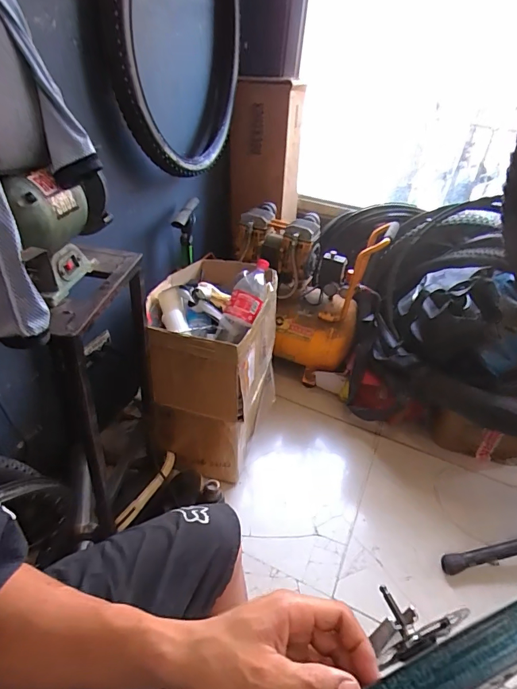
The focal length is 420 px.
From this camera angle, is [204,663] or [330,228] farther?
[330,228]

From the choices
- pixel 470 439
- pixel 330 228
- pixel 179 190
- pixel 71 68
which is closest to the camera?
pixel 71 68

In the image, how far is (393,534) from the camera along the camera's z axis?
46.39 inches

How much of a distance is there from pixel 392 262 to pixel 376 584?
39.93 inches

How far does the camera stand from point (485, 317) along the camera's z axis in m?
1.166

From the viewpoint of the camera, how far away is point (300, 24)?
54.98 inches

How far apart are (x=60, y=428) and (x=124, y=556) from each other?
0.601 metres

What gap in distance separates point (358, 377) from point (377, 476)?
0.326 meters

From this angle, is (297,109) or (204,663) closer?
(204,663)

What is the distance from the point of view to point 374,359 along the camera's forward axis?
1.391m

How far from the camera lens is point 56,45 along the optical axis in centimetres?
79.7

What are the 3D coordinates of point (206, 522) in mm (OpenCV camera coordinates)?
(-75, 256, 600)

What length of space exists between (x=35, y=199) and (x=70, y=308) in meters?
0.166

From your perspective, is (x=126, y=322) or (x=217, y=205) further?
(x=217, y=205)

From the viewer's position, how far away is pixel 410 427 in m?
1.440

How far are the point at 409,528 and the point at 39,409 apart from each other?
104.6 cm

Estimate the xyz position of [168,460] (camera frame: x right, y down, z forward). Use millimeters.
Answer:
(-263, 338, 1213)

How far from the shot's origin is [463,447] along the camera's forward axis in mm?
1371

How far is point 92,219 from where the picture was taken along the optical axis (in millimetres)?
768

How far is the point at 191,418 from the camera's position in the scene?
1.148 meters

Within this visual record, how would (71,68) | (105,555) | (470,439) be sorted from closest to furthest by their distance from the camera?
(105,555) < (71,68) < (470,439)

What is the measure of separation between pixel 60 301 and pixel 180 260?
28.17 inches

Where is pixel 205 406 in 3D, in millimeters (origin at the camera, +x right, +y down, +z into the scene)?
(-139, 162, 1096)
